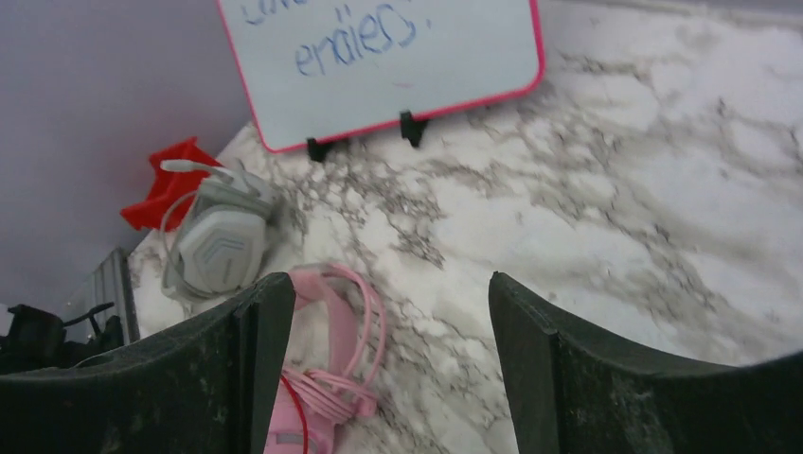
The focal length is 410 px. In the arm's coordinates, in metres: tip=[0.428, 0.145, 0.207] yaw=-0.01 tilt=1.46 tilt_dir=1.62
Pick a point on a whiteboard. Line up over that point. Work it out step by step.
Whiteboard: at (352, 61)
Spot straight below the gripper: (534, 386)
Offset right in the picture ≈ -0.127 m
Offset up in the picture ≈ 0.363 m
Picture right, in the arm's axes = (cos(yaw), sin(yaw)) = (cos(-0.01), sin(-0.01)) = (1.000, -0.010)
Picture up, in the arm's axes = (-sin(yaw), cos(yaw)) = (0.010, 1.000)
Move = offset right × picture right + offset up × picture up = -0.127 × (1.000, -0.010) + 0.363 × (0.010, 1.000) = (-0.123, 0.364) m
Goal = tip + move = (0.428, 0.145) + (-0.123, 0.364) = (0.305, 0.509) m
Length of the move = √((-0.123)² + 0.364²) = 0.384 m
Lined up already (within 0.02 m)? 0.384 ≥ 0.02, so no
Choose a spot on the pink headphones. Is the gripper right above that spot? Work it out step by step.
Pink headphones: at (322, 397)
Spot straight below the gripper: (534, 386)
Offset right in the picture ≈ -0.146 m
Offset up in the picture ≈ -0.003 m
Picture right, in the arm's axes = (cos(yaw), sin(yaw)) = (cos(-0.01), sin(-0.01)) = (1.000, -0.010)
Picture up, in the arm's axes = (-sin(yaw), cos(yaw)) = (0.010, 1.000)
Move = offset right × picture right + offset up × picture up = -0.146 × (1.000, -0.010) + (-0.003) × (0.010, 1.000) = (-0.146, -0.002) m
Goal = tip + move = (0.428, 0.145) + (-0.146, -0.002) = (0.282, 0.143) m
Length of the move = √((-0.146)² + (-0.002)²) = 0.146 m
Lined up (within 0.02 m)? 0.146 ≥ 0.02, so no
